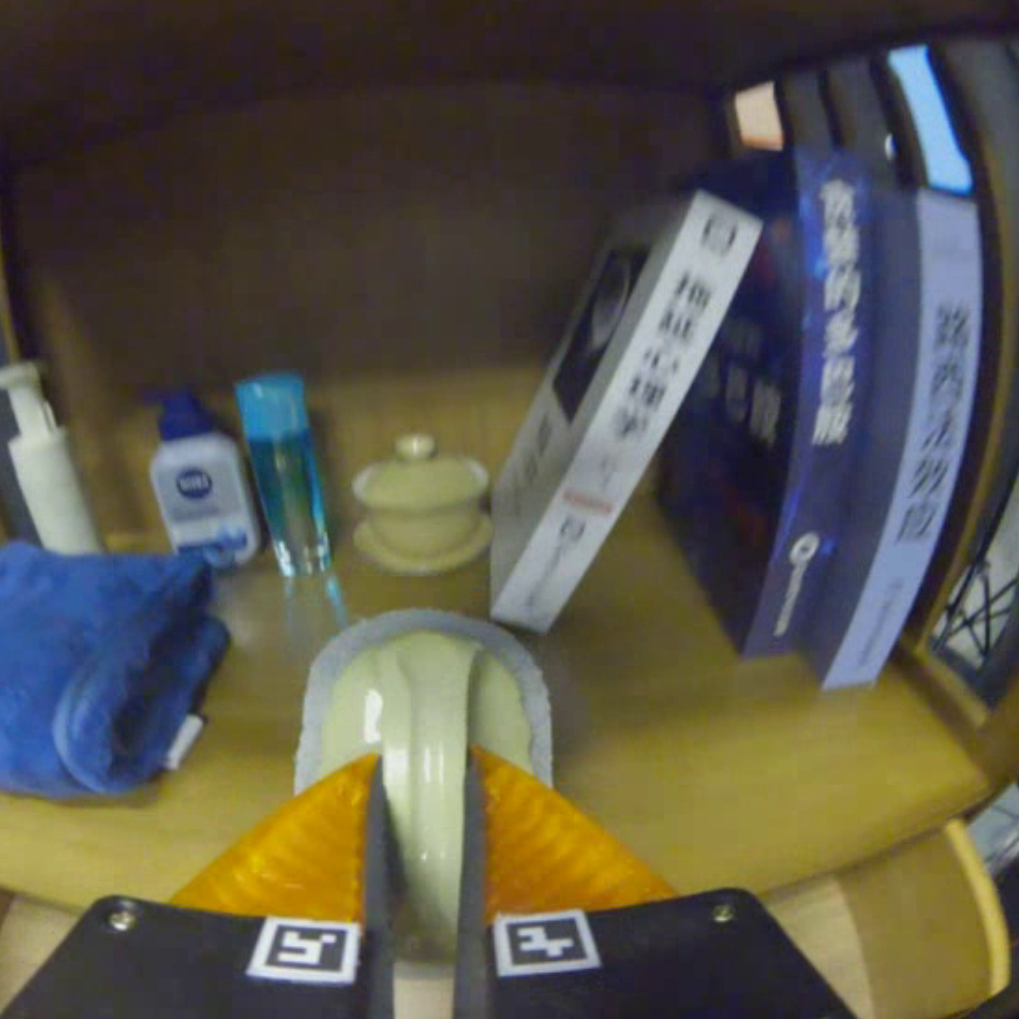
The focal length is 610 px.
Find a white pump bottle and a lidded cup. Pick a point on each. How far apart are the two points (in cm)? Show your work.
White pump bottle: at (43, 463), depth ~ 33.7 cm
Lidded cup: at (421, 506), depth ~ 34.1 cm
Gap across the image ~ 24.6 cm
Depth gap = 34.1 - 33.7 = 0.4 cm
Total distance = sqrt(gap across the image**2 + depth gap**2) = sqrt(24.6**2 + 0.4**2) = 24.6 cm
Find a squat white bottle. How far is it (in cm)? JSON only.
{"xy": [203, 482], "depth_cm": 37.4}
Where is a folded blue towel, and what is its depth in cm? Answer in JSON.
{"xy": [39, 670], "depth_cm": 21.1}
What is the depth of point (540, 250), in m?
0.371
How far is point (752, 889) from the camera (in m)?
0.155
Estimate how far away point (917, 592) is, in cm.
22.1
